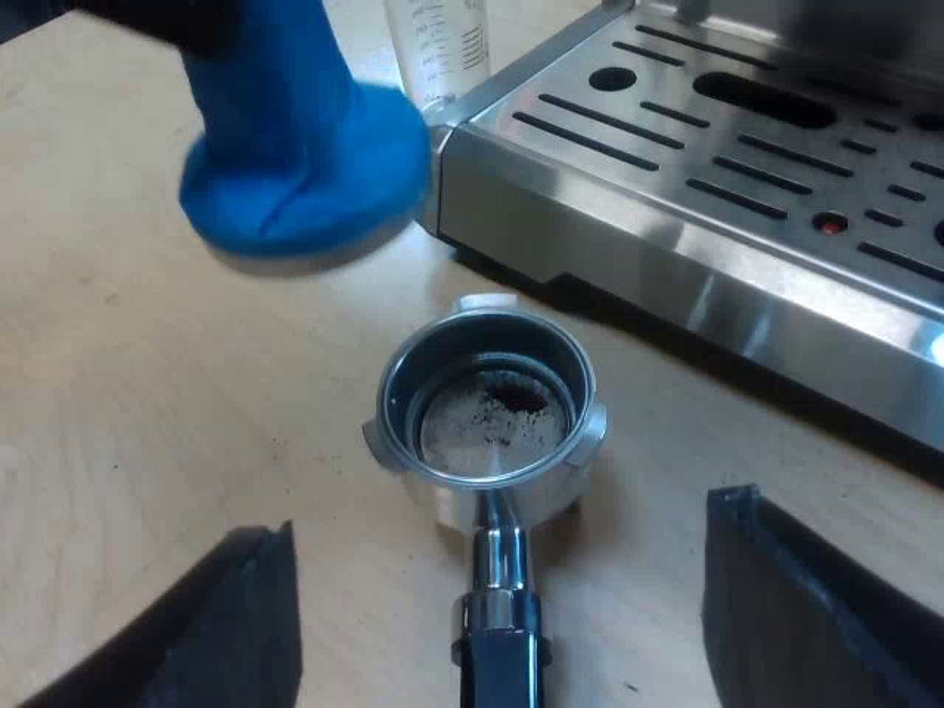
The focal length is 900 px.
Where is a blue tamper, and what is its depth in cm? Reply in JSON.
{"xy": [303, 162], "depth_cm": 16.5}
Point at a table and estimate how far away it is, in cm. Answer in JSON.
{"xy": [133, 413], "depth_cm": 34.2}
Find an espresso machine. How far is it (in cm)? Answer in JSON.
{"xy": [708, 192], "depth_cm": 30.7}
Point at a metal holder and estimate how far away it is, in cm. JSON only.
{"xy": [487, 413], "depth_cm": 26.1}
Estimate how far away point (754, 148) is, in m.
0.316
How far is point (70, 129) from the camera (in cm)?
49.8
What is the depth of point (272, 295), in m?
0.381
